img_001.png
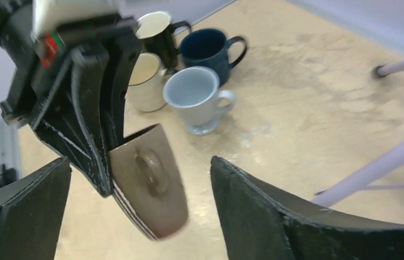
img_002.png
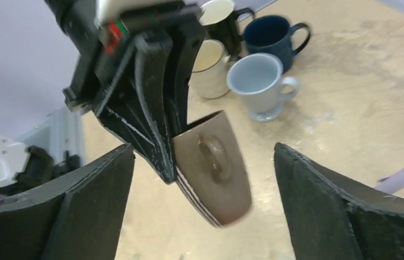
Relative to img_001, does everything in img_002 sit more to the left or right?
Right
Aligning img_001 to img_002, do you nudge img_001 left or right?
Right
